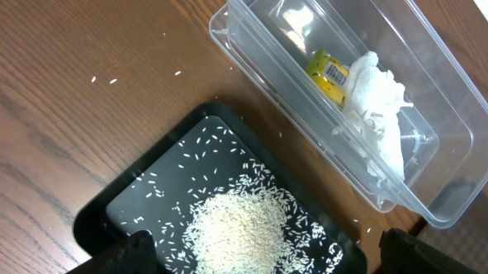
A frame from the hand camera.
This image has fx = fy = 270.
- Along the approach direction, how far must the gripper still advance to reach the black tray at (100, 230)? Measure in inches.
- 5.4 inches
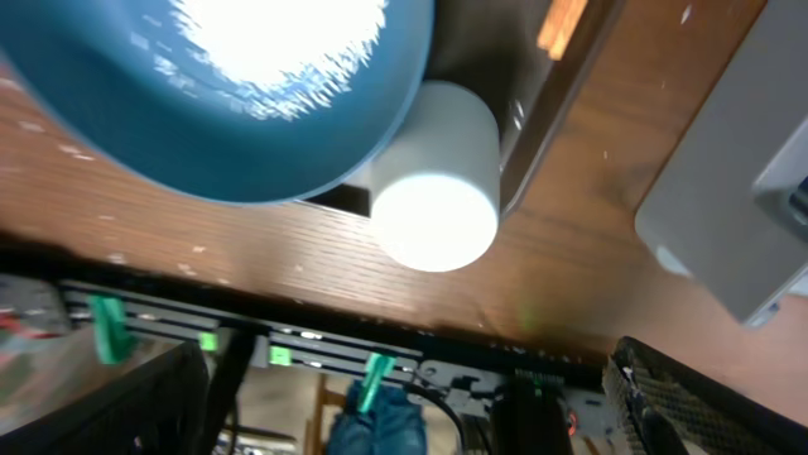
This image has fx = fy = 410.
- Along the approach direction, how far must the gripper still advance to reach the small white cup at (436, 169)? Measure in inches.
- 3.6 inches
